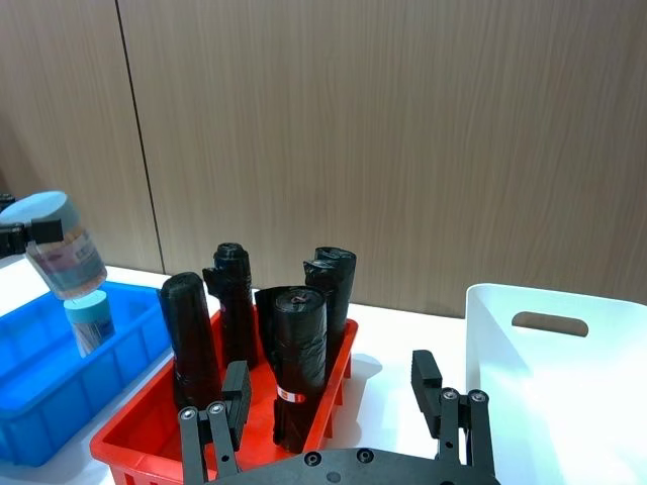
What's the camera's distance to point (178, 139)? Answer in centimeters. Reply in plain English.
It's 65.3 centimetres away.
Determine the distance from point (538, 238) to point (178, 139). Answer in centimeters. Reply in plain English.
approx 56.6 centimetres
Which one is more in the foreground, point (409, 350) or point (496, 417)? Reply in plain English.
Point (496, 417) is closer.
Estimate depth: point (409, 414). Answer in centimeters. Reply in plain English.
I'd say 43.3 centimetres.
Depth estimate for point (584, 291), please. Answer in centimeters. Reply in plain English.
53.9 centimetres, roughly.
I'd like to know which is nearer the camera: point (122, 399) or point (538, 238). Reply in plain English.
The nearer one is point (122, 399).
